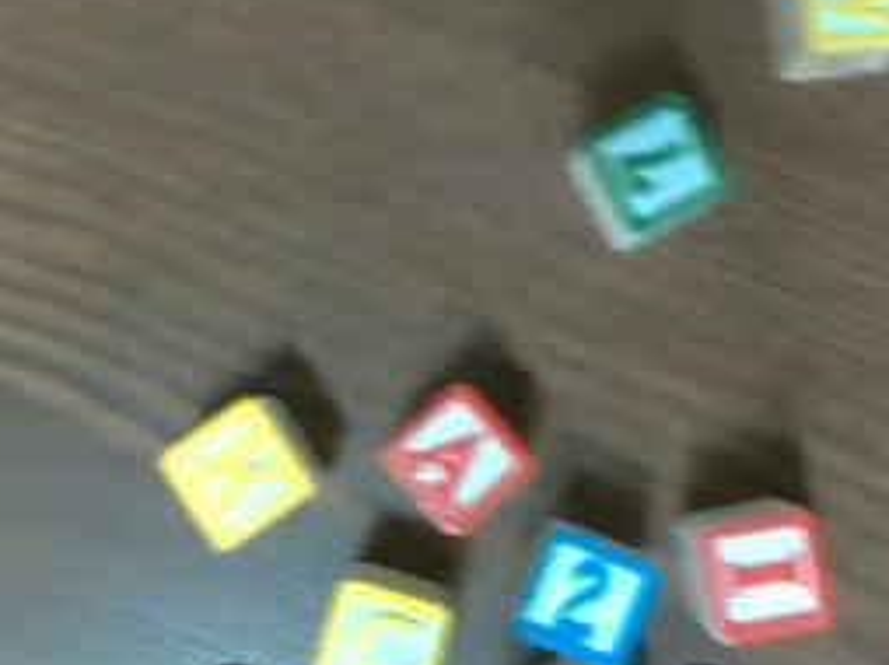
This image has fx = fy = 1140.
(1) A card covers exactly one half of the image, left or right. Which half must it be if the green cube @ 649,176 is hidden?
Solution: right
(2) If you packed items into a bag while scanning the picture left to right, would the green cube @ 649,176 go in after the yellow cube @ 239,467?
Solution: yes
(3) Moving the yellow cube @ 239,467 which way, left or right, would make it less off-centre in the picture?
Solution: right
